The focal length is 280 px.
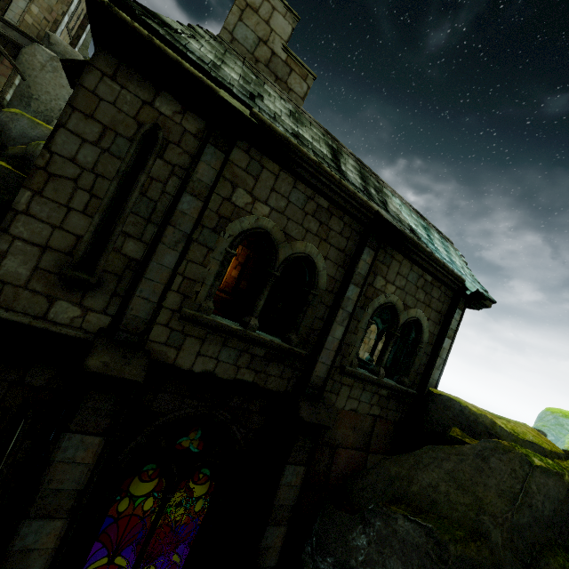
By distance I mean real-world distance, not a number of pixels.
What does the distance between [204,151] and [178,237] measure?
1.46m

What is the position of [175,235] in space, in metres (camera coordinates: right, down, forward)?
(-1.74, -0.79, 4.55)

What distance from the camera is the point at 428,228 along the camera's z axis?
8.97 meters

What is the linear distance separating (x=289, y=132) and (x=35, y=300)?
5031mm

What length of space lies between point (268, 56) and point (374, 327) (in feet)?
63.7

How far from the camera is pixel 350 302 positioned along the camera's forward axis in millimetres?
6207

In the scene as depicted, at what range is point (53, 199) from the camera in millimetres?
3877

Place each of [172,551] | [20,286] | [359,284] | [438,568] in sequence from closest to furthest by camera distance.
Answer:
1. [20,286]
2. [438,568]
3. [359,284]
4. [172,551]

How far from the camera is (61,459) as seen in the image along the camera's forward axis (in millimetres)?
3844

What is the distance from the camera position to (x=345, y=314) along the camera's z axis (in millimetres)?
6176

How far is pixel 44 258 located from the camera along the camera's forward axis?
3.91m

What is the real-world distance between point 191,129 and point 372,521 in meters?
7.50

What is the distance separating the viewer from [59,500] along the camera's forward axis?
12.6ft

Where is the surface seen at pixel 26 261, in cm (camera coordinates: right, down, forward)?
(-347, -30, 382)

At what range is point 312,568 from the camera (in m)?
5.47

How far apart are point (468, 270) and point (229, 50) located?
30.8 ft

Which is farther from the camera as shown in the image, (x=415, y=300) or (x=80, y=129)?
(x=415, y=300)

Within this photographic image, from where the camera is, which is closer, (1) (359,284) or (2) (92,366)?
(2) (92,366)

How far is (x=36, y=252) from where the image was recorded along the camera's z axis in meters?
3.86

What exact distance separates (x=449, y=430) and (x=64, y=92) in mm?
29267

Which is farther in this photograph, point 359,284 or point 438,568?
point 359,284

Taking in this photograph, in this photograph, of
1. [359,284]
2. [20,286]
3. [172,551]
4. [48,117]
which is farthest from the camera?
[48,117]

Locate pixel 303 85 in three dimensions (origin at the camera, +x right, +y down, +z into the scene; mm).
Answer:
(463, -4815, 6895)
